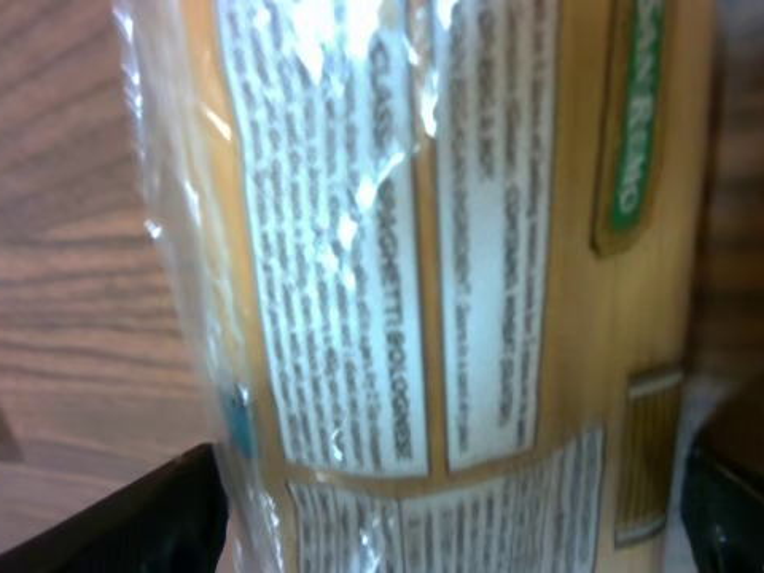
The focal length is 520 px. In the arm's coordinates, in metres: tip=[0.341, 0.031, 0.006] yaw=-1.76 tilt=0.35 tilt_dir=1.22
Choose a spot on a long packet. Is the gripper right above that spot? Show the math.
Long packet: pixel (424, 159)
Where the gripper would land: (483, 421)
Gap right in the picture ≈ 0.004 m
Gap up in the picture ≈ 0.059 m
Picture right, in the arm's axes = (cos(yaw), sin(yaw)) = (cos(-1.76), sin(-1.76)) = (-0.188, -0.982)
Picture up, in the arm's axes = (-sin(yaw), cos(yaw)) = (0.982, -0.188)
Move = gap right × picture right + gap up × picture up = 0.004 × (-0.188, -0.982) + 0.059 × (0.982, -0.188) = (0.057, -0.015) m
New position = tip + move = (0.341, 0.031) + (0.057, -0.015) = (0.398, 0.016) m
Length of the move = √(0.057² + (-0.015)²) = 0.059 m
Lined up (within 0.02 m)? 0.059 ≥ 0.02, so no
